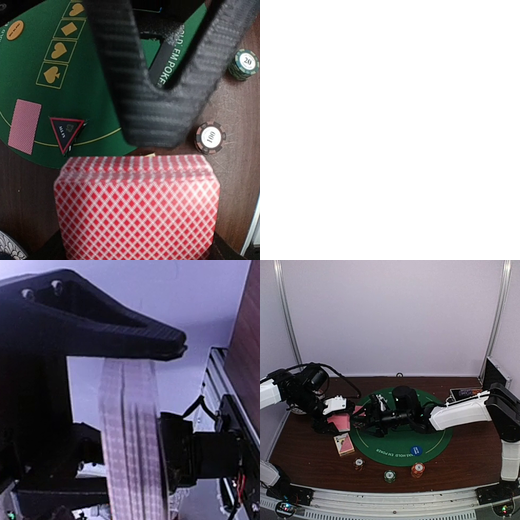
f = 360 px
pixel (121, 488) depth: 11.1 centimeters.
pixel (253, 452)/pixel (174, 392) farther from lens: Pixel (174, 392).
farther object (pixel (124, 390) | pixel (6, 356)): Pixel (6, 356).
pixel (139, 428) depth estimate: 10.0 centimeters.
